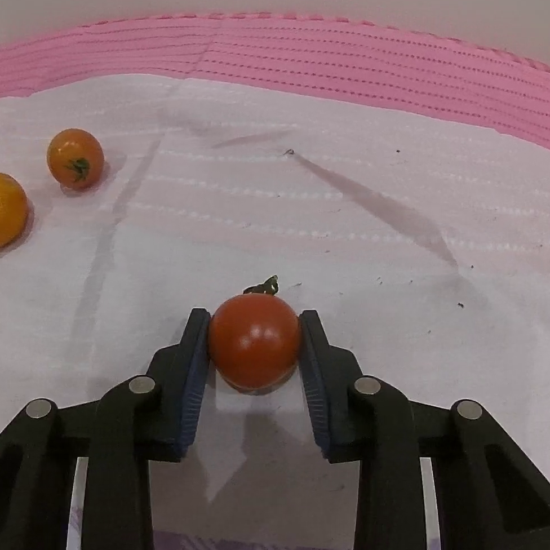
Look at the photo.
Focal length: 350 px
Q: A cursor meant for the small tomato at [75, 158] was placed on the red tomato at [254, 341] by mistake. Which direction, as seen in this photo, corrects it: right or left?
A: Left
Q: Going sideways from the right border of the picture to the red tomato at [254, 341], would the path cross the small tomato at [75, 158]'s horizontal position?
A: No
